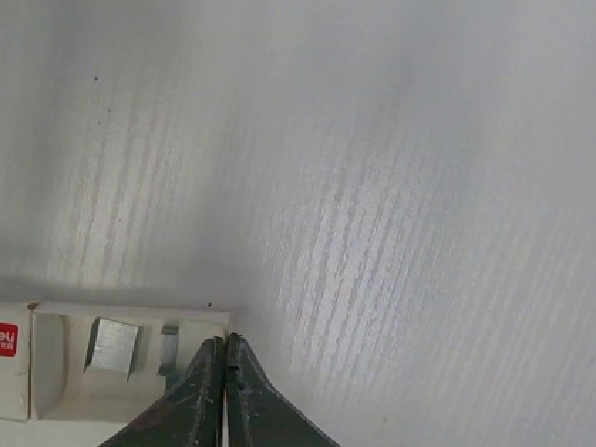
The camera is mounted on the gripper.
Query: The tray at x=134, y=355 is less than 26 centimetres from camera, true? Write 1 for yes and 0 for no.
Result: 1
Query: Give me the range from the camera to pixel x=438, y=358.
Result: 16.2 centimetres
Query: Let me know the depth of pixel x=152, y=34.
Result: 14.1 centimetres
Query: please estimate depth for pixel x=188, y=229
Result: 14.8 centimetres
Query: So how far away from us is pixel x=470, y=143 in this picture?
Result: 15.5 centimetres
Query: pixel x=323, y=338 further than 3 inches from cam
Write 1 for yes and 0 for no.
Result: 1
